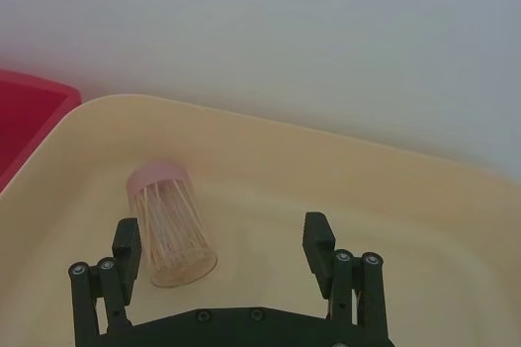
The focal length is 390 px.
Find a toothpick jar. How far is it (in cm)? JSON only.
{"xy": [170, 229], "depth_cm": 26.0}
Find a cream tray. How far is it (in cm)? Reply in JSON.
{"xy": [403, 215], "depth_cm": 32.5}
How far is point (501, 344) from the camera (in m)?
0.269
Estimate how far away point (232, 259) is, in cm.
29.8
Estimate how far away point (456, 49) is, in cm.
26.0
